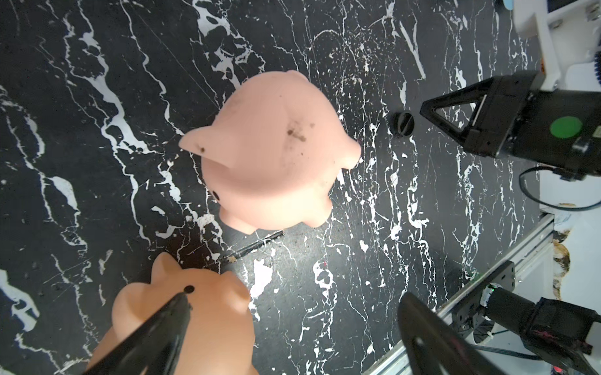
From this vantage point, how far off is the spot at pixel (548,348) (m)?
0.350 m
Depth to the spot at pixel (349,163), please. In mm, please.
157 mm
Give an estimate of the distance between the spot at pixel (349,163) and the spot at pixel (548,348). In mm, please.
467 mm
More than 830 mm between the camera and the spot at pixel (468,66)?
no
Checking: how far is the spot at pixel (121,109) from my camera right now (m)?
0.170 m
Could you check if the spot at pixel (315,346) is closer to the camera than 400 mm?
yes
